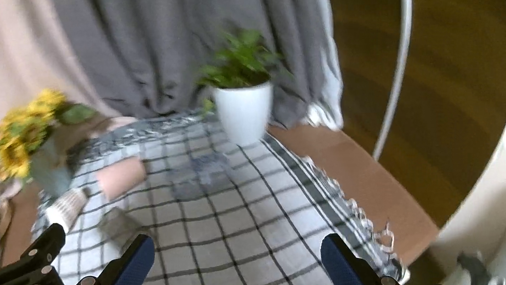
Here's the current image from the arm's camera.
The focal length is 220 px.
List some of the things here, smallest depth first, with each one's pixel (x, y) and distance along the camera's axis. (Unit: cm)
1. clear plastic container: [118, 229]; 32.0 cm
2. pink cup: [114, 180]; 41.2 cm
3. potted green plant: [239, 76]; 46.6 cm
4. clear plastic container: [210, 174]; 47.6 cm

